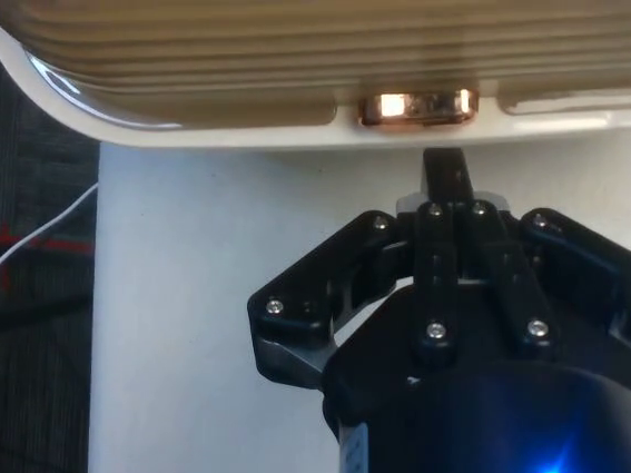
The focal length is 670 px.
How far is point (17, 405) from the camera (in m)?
1.292
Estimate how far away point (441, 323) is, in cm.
14.4
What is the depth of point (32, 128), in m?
1.235
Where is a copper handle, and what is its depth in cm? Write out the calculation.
Location: (416, 108)
Edge pixels: (358, 112), (477, 105)
Size in pixels = √((477 - 358)² + (112 - 105)²) = 119 px
True size ≈ 4.3 cm
Distance from the camera = focal length · true size / size in pixels = 670 · 4.3 / 119 = 24.2 cm
